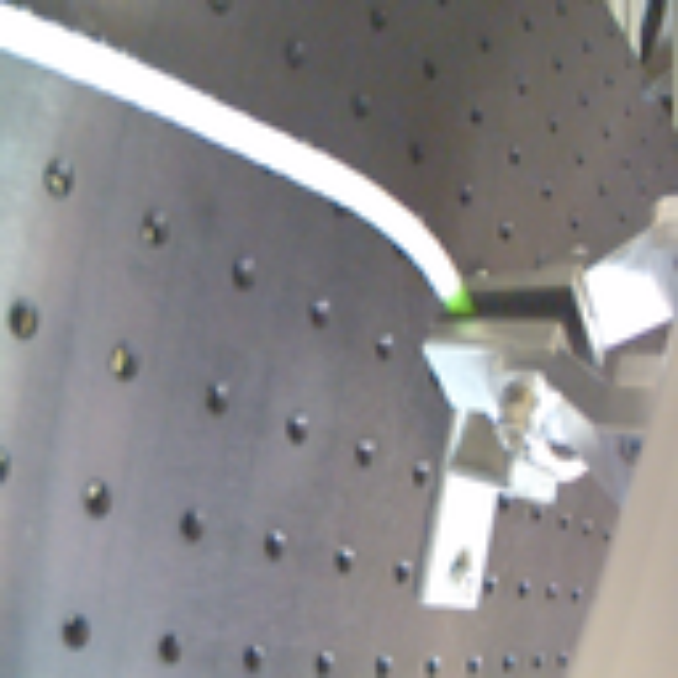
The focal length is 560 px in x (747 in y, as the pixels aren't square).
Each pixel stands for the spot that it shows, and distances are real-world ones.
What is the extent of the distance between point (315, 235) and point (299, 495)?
0.053 metres

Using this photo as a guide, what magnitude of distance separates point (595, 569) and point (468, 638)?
101 millimetres

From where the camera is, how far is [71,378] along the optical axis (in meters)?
0.112

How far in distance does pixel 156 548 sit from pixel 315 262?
0.070 meters

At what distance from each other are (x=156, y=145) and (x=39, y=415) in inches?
2.10

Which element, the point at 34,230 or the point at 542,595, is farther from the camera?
the point at 542,595

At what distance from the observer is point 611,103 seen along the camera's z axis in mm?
260

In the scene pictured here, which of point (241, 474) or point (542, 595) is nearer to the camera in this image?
point (241, 474)

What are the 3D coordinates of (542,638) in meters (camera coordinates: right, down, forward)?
(0.093, 0.100, 0.223)

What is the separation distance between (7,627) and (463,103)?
18.2 cm

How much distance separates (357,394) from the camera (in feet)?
0.523

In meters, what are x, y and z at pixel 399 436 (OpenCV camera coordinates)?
(0.020, 0.023, 0.169)

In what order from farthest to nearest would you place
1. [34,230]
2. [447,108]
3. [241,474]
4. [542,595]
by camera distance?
[542,595] > [447,108] > [241,474] > [34,230]

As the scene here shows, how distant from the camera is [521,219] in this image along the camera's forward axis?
20.7 centimetres

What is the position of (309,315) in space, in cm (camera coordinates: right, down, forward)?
(-0.7, -0.5, 15.0)

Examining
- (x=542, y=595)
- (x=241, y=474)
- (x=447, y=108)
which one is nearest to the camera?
(x=241, y=474)

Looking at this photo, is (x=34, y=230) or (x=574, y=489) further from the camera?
(x=574, y=489)

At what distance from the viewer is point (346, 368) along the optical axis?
157 mm

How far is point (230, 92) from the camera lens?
135 millimetres

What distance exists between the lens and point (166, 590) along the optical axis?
0.125m

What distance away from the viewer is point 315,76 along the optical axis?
0.150 metres

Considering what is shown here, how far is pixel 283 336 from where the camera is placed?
0.145 metres

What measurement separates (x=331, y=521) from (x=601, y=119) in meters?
0.207
